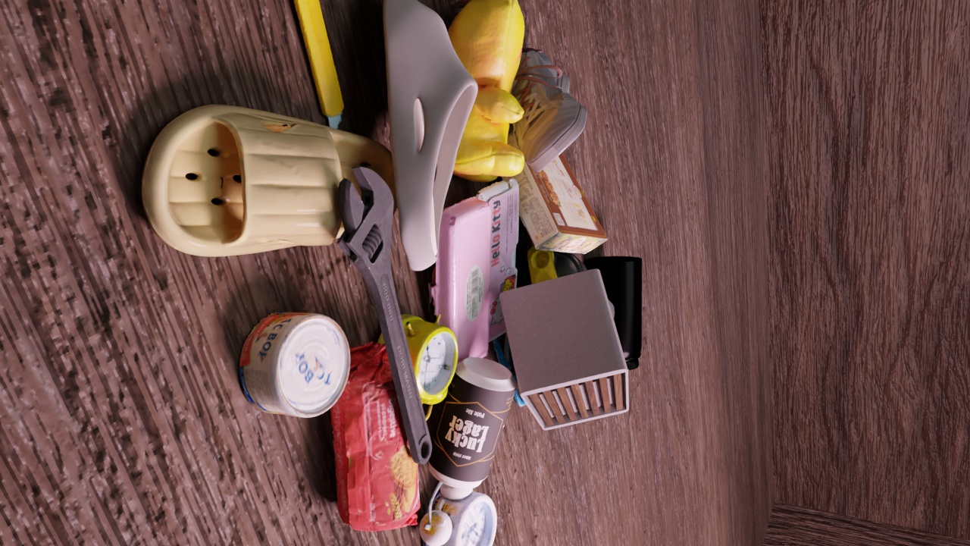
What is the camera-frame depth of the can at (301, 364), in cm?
57.4
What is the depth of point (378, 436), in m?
0.596
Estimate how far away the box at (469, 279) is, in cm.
78.7
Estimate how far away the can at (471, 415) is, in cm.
75.6
